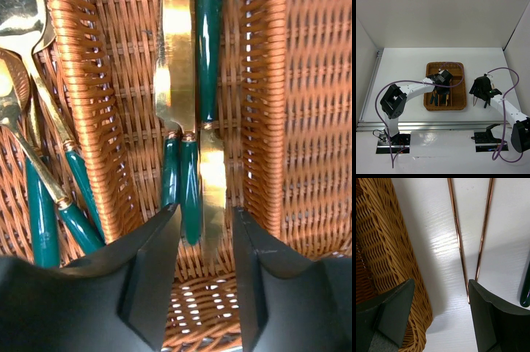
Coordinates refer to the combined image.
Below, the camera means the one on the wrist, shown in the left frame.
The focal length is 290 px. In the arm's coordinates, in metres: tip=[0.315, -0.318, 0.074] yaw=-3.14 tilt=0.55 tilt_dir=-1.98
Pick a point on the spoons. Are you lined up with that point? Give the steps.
Spoons: at (0, 88)
Spot straight below the gripper: (191, 182)
Offset right in the image ≈ -0.098 m
Offset up in the image ≈ 0.058 m
Image right, in the arm's axes = (cos(yaw), sin(yaw)) = (cos(-3.14), sin(-3.14)) = (-1.000, -0.002)
Image up, in the arm's axes = (-sin(yaw), cos(yaw)) = (0.002, -1.000)
Move = offset right · image right + offset up · image up = -0.098 · (-1.000, -0.002) + 0.058 · (0.002, -1.000) = (0.098, -0.058) m
New position = tip + move = (0.315, -0.318) + (0.098, -0.058) = (0.413, -0.376) m
Distance to move = √(0.098² + (-0.058)²) = 0.114 m
Lined up (within 0.02 m)? 0.114 ≥ 0.02, so no
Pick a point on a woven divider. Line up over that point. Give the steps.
Woven divider: at (91, 111)
Spot straight below the gripper: (191, 182)
Offset right in the image ≈ -0.048 m
Offset up in the image ≈ 0.051 m
Image right, in the arm's axes = (cos(yaw), sin(yaw)) = (cos(-3.14), sin(-3.14)) = (-1.000, -0.002)
Image up, in the arm's axes = (-sin(yaw), cos(yaw)) = (0.002, -1.000)
Move = offset right · image right + offset up · image up = -0.048 · (-1.000, -0.002) + 0.051 · (0.002, -1.000) = (0.048, -0.051) m
New position = tip + move = (0.315, -0.318) + (0.048, -0.051) = (0.363, -0.369) m
Distance to move = √(0.048² + (-0.051)²) = 0.070 m
Already lined up (within 0.02 m)? 0.070 ≥ 0.02, so no
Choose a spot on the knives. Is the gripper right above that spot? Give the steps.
Knives: at (177, 74)
Spot straight below the gripper: (191, 182)
Offset right in the image ≈ -0.006 m
Offset up in the image ≈ 0.065 m
Image right, in the arm's axes = (cos(yaw), sin(yaw)) = (cos(-3.14), sin(-3.14)) = (-1.000, -0.002)
Image up, in the arm's axes = (-sin(yaw), cos(yaw)) = (0.002, -1.000)
Move = offset right · image right + offset up · image up = -0.006 · (-1.000, -0.002) + 0.065 · (0.002, -1.000) = (0.006, -0.065) m
New position = tip + move = (0.315, -0.318) + (0.006, -0.065) = (0.321, -0.383) m
Distance to move = √(0.006² + (-0.065)²) = 0.065 m
Lined up (within 0.02 m)? 0.065 ≥ 0.02, so no
